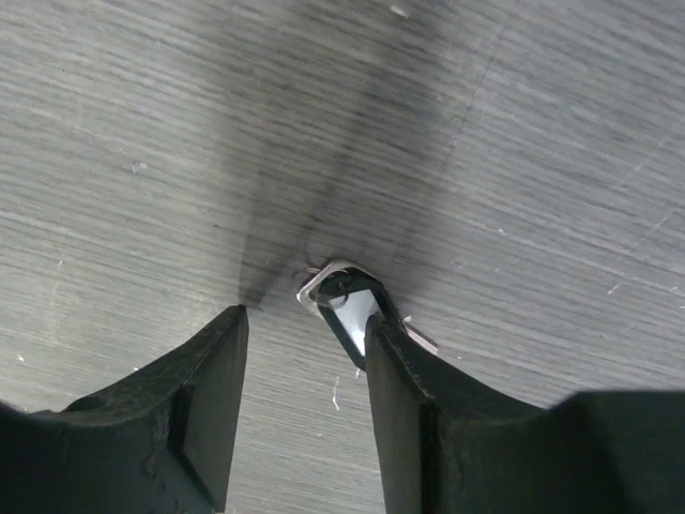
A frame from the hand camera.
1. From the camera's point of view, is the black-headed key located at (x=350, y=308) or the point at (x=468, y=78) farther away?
The black-headed key located at (x=350, y=308).
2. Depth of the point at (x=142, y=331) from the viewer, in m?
Approximately 0.158 m.
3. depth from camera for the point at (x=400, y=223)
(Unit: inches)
It's about 5.2 in away.
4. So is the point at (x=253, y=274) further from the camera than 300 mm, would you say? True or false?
False
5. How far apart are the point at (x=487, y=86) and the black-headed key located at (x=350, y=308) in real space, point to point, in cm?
Estimated: 7.4 cm.
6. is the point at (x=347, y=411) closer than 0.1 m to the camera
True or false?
False
